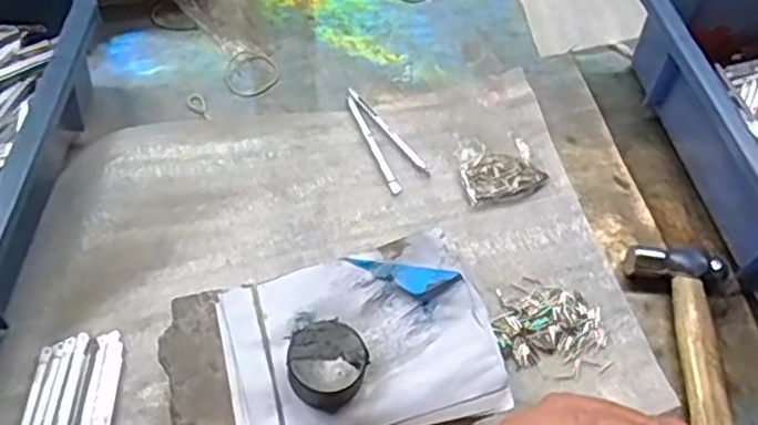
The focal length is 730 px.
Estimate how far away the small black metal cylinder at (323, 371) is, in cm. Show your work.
Opposite edges: (328, 319), (328, 413)
Physical size ≈ 4.6 cm
Size in pixels = 413 − 319 = 94 px
Distance = focal length × physical size / size in pixels = 730 × 4.6 / 94 = 35.7 cm
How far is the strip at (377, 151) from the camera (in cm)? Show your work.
Opposite edges: (346, 98), (398, 194)
Physical size ≈ 7.6 cm
Size in pixels = √((398 − 346)² + (194 − 98)²) = 109 px
Distance = focal length × physical size / size in pixels = 730 × 7.6 / 109 = 50.9 cm
